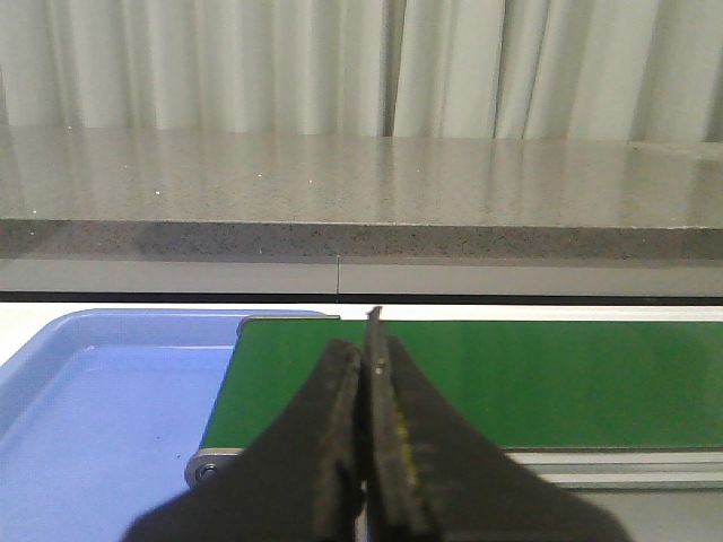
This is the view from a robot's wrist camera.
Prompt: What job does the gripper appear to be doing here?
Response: It's not clear, as the gripper is just held over the green surface with no object plainly in its grasp.

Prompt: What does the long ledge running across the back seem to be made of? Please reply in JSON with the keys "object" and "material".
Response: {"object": "long ledge across the back", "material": "speckled stone or a stone-like material"}

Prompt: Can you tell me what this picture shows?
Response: A dark, blurry gripper reaches over a flat green surface with a silvery edge, next to a blue tray-like area, with a speckled stone-like ledge and pale vertical folds behind.

Prompt: How far from the camera would you say point <71, 410> is? In cm, please.
Response: 43 centimeters

